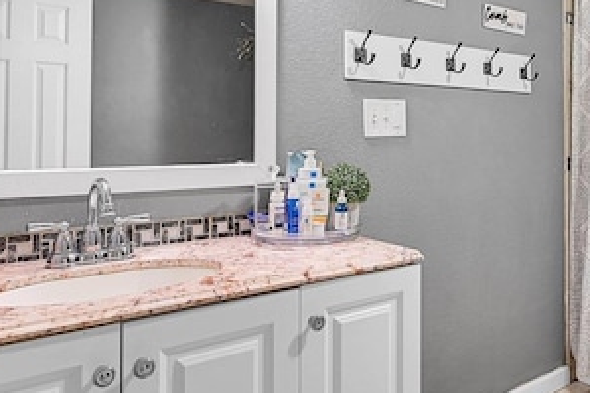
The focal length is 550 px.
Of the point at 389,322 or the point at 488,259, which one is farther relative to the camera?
the point at 488,259

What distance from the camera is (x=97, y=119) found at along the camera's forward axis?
63.2 inches

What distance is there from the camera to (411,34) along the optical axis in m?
2.05

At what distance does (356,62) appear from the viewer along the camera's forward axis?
192 cm

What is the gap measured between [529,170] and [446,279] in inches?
27.3

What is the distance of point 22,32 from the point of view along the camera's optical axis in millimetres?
1499

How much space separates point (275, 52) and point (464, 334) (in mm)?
1413

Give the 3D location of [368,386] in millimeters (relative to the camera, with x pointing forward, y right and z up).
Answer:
(1450, 199, -474)

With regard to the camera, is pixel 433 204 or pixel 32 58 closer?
pixel 32 58

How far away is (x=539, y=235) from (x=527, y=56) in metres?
0.87

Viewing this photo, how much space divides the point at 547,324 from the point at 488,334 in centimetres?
43

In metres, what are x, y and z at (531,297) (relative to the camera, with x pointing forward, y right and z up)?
(2.51, 1.13, -0.48)

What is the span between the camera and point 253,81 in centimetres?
176

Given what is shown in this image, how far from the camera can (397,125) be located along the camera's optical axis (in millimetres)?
2037

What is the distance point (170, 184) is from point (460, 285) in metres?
1.27

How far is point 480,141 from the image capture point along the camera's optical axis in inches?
89.4

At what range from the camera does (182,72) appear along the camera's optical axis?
1699 millimetres

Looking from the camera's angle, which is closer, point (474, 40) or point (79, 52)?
point (79, 52)

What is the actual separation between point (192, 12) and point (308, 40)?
1.24ft

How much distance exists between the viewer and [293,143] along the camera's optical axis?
1851 millimetres

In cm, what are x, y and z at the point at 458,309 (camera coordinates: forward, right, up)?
(228, 70, -47)
